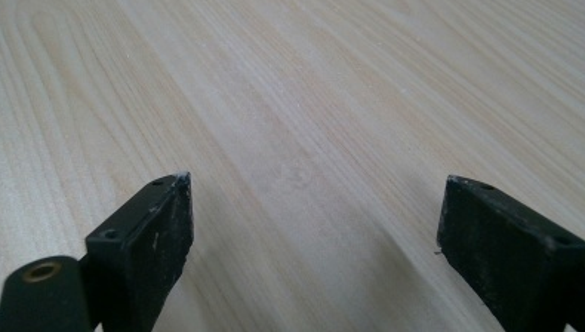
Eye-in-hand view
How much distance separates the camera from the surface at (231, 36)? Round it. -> 16 centimetres
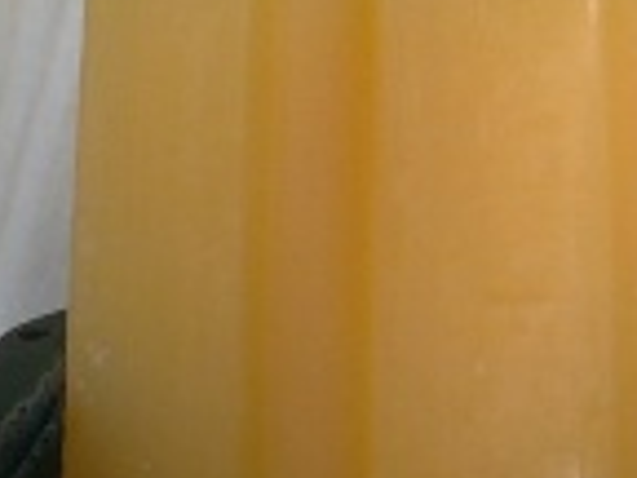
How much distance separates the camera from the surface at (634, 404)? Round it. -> 7 centimetres
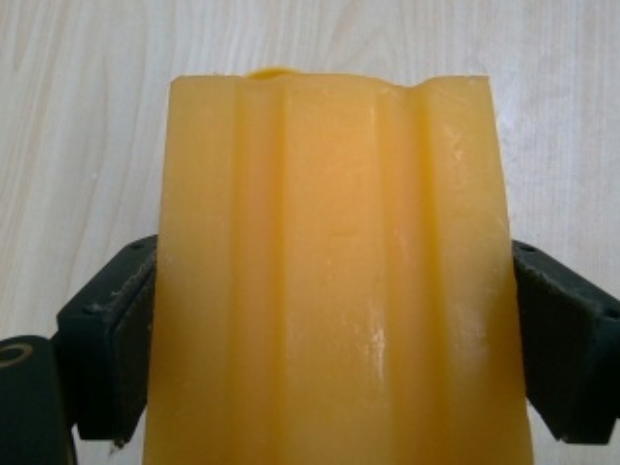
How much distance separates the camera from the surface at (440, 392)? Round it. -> 7 centimetres
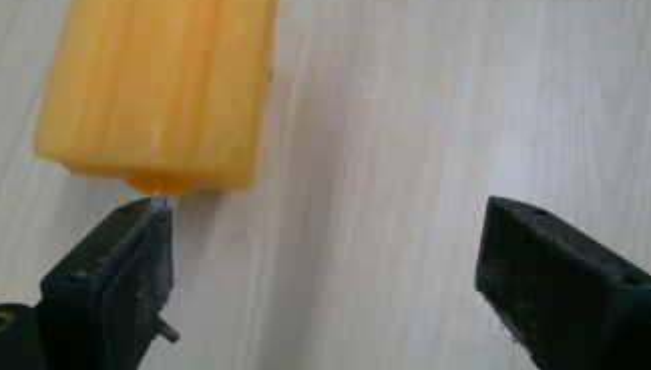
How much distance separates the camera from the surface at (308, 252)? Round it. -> 21 centimetres
